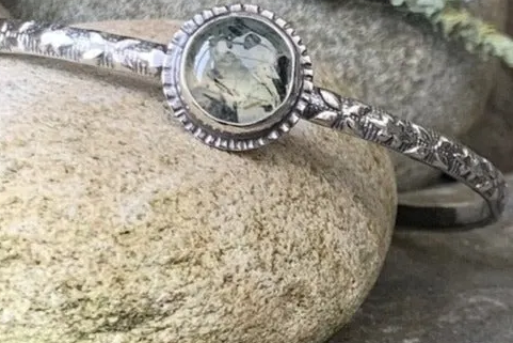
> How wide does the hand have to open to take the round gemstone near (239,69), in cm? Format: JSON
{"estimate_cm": 1}
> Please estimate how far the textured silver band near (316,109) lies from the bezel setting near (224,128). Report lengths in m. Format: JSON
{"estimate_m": 0.01}
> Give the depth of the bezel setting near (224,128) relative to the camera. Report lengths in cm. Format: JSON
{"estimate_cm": 15}
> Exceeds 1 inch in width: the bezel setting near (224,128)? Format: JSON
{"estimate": false}
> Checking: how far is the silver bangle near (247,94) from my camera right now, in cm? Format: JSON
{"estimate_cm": 16}
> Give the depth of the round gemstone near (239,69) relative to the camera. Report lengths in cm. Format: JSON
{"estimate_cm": 16}
